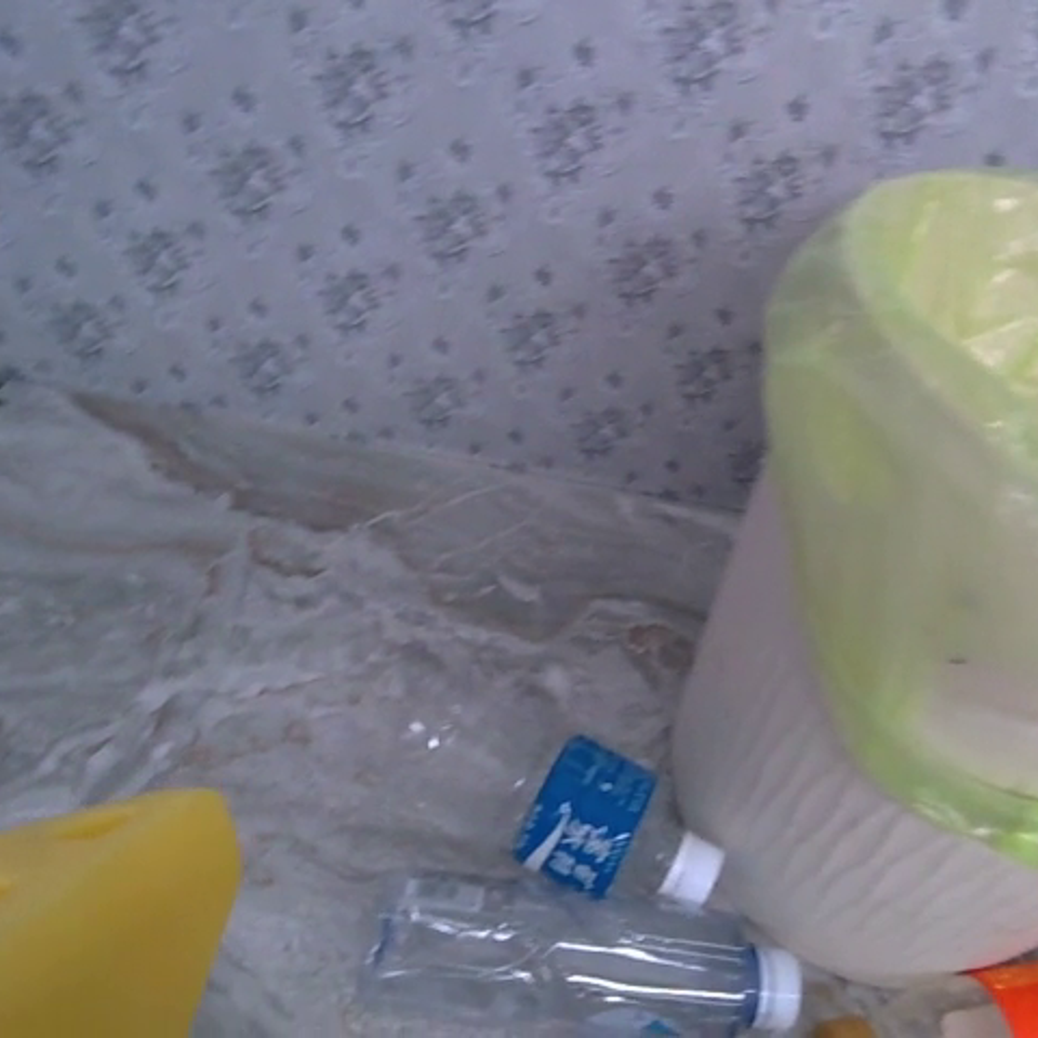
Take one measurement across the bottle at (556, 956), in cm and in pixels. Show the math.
Actual span ≈ 17.9 cm
Edge pixels: (375, 941), (800, 977)
Span in pixels = √((800 - 375)² + (977 - 941)²) = 427 px
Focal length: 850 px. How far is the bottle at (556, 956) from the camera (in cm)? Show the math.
Depth = focal length × actual span / span in pixels = 850 × 17.9 / 427 = 35.6 cm
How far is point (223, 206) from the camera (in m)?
0.492
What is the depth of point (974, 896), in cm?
31.0
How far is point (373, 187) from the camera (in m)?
0.483
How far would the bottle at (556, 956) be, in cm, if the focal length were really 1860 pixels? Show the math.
Depth = focal length × actual span / span in pixels = 1860 × 17.9 / 427 = 78.0 cm
